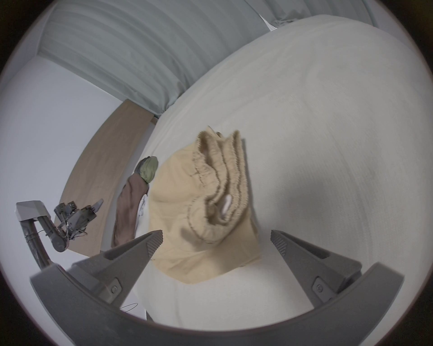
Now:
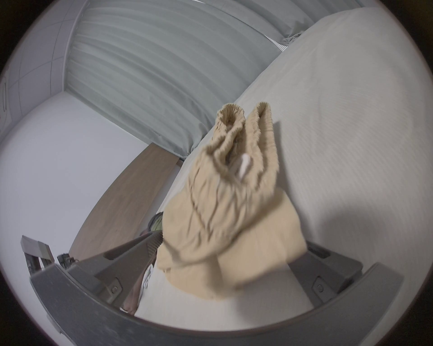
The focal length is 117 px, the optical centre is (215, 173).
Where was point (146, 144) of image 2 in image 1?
[120, 101]
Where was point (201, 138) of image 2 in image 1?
[178, 96]
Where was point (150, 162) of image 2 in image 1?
[126, 118]
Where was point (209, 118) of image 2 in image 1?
[188, 78]
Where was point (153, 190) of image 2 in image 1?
[130, 146]
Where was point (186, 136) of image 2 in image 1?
[163, 93]
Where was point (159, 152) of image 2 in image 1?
[134, 108]
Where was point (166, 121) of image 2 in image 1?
[144, 77]
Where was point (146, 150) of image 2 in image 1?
[121, 107]
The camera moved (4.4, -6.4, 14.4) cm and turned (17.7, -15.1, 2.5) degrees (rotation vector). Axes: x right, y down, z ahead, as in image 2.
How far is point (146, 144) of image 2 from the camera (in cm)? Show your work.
In image 1: (120, 101)
Lens distortion: too large to triangulate
Estimated depth ≈ 127.4 cm
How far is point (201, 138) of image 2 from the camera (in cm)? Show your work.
In image 1: (178, 96)
Lens distortion: too large to triangulate
Estimated depth ≈ 114.9 cm
